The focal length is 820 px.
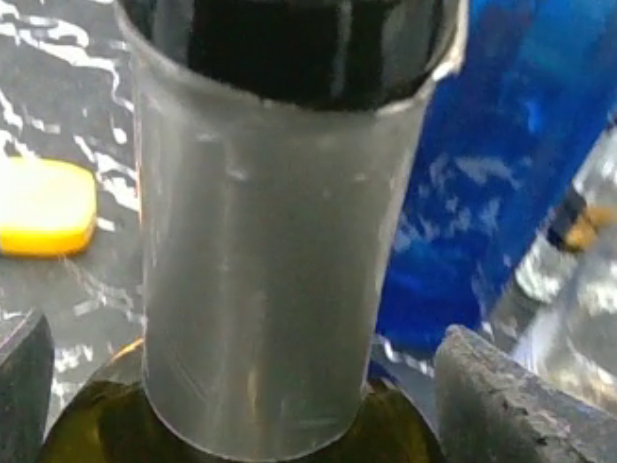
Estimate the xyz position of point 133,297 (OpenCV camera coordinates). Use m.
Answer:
(-0.082, 0.031, 0.378)

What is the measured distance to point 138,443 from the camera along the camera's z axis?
10.6cm

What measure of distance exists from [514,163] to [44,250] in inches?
8.52

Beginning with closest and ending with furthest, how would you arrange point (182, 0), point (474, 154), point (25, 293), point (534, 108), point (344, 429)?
point (182, 0) → point (344, 429) → point (534, 108) → point (474, 154) → point (25, 293)

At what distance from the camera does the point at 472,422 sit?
12.6 centimetres

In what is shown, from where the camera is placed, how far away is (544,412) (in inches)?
4.07

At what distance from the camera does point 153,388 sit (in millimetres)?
97

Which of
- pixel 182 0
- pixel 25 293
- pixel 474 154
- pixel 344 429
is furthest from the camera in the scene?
pixel 25 293

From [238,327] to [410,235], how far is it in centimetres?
26.2

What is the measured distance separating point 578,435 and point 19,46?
43.9 cm

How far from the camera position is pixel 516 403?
4.27 inches

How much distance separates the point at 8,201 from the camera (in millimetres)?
374

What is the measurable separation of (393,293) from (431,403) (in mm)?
51

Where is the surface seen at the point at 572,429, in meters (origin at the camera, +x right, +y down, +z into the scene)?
(0.031, 0.023, 0.097)

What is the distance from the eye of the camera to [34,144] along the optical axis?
1.388ft

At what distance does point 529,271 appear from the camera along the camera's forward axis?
1.378 ft

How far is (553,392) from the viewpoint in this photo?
11.3 cm

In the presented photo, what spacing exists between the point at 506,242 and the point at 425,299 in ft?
0.175

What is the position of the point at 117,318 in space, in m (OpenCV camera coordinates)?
(-0.088, 0.040, 0.369)

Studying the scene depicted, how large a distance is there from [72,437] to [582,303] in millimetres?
201

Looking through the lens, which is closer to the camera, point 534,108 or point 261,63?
point 261,63

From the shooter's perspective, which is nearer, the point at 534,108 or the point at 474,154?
the point at 534,108

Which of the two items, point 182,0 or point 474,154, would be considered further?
point 474,154
